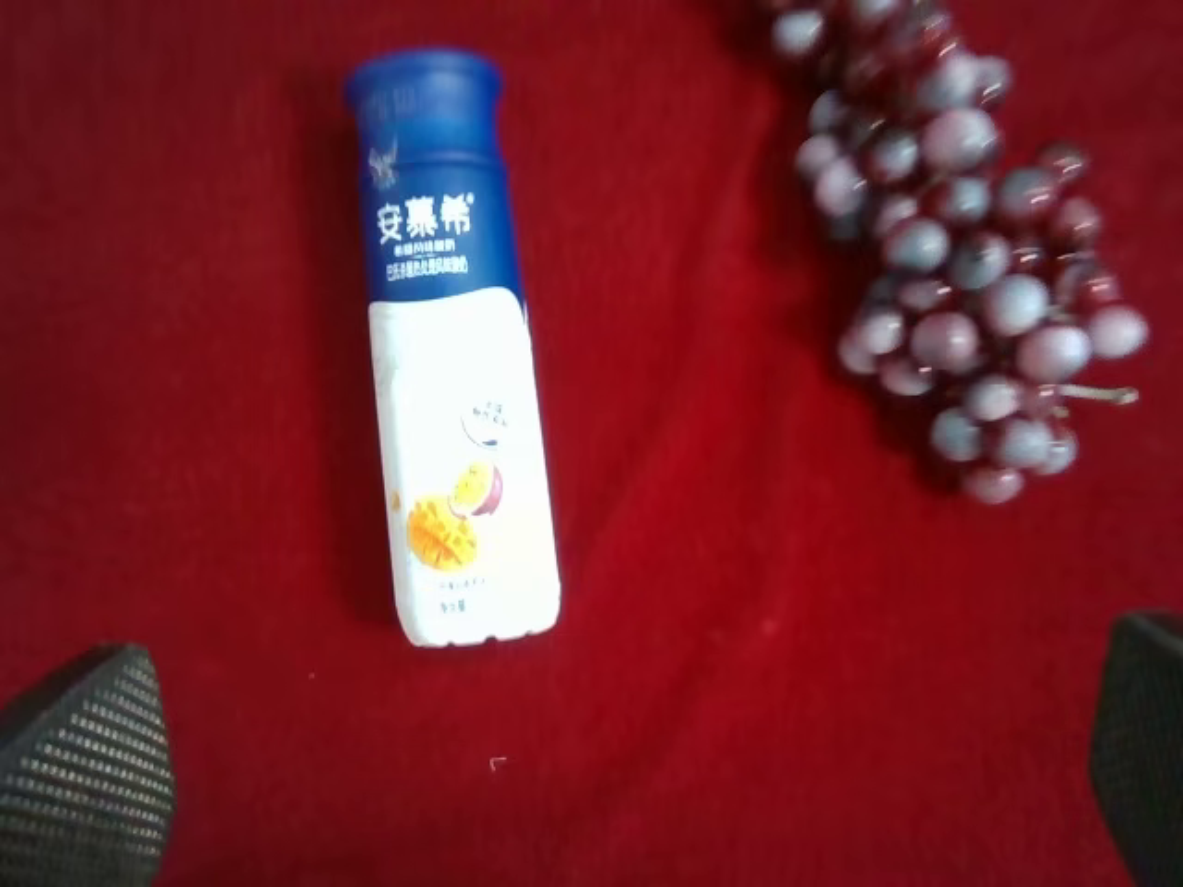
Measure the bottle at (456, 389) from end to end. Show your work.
True size ≈ 17.0 cm
Endpoints: (422, 53), (482, 639)
Size in the image = √((482 − 422)² + (639 − 53)²) = 589 px
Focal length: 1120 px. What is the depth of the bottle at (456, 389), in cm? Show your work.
Distance = focal length × true size ÷ size in the image = 1120 × 17.0 ÷ 589 = 32.3 cm
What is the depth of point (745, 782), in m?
0.379
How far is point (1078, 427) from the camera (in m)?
0.407
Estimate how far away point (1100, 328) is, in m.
0.348
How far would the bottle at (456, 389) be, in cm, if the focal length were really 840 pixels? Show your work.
Distance = focal length × true size ÷ size in the image = 840 × 17.0 ÷ 589 = 24.2 cm
